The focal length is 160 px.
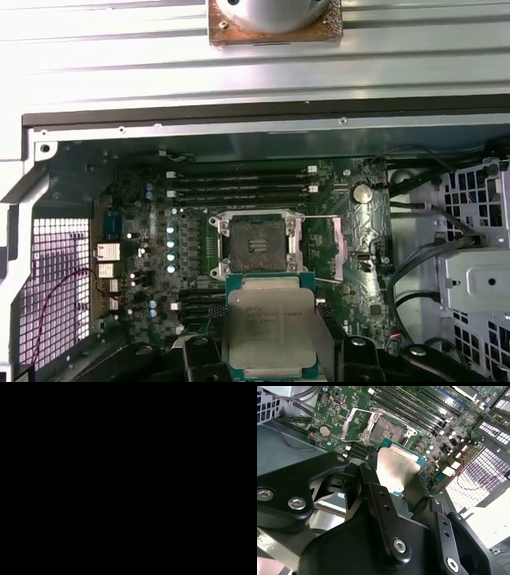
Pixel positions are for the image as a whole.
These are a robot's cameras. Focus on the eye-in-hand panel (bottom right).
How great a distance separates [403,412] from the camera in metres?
0.29

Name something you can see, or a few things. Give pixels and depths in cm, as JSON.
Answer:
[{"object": "cpu cover", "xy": [356, 422], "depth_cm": 30.2}]

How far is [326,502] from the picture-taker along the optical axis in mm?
223

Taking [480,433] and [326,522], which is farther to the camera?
[326,522]

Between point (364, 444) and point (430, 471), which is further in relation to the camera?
point (430, 471)

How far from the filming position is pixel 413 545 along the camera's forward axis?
0.242 feet

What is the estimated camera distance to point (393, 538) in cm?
6.3

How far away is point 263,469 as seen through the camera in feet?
0.73

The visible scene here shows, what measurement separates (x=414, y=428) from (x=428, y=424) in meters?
0.03

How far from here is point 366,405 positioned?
0.28 metres

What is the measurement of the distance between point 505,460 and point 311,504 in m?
0.28

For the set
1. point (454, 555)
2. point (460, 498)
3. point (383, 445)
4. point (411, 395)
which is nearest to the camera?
point (454, 555)

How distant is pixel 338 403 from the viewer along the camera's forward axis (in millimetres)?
274

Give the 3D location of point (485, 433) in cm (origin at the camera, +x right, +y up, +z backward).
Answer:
(17.9, 8.1, -26.9)

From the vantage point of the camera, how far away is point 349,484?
105 mm

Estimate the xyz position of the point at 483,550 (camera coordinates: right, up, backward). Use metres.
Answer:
(0.056, -0.040, -0.086)

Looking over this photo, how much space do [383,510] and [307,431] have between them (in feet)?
1.05

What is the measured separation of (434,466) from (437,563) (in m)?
0.31
